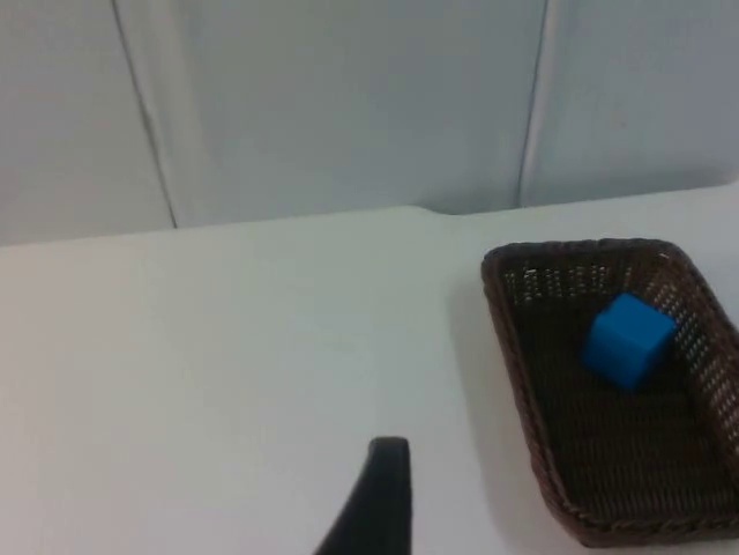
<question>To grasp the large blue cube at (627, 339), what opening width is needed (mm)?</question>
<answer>60 millimeters.</answer>
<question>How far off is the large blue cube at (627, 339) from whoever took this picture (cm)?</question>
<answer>57.1 centimeters.</answer>
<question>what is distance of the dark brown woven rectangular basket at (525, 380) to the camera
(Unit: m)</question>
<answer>0.537 meters.</answer>
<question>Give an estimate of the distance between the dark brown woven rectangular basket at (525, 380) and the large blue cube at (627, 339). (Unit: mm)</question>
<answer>99 millimeters.</answer>
